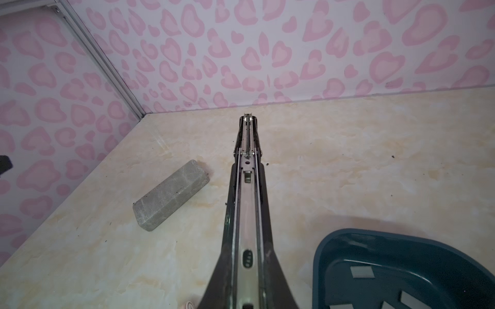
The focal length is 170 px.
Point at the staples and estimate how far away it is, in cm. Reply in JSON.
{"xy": [360, 273], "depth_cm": 23.3}
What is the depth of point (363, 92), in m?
0.50
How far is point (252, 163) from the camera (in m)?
0.14
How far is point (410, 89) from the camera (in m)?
0.47
